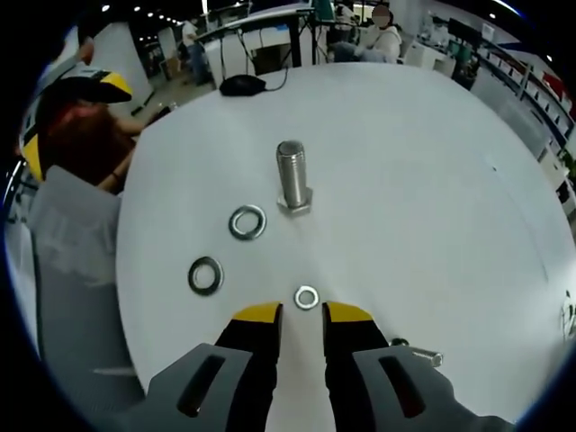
The estimated width of the small washer is 0.019 meters.
Along the camera's viewing axis, the large bolt is 0.134 meters out.
The distance between the camera and the small washer comes out to 0.136 meters.
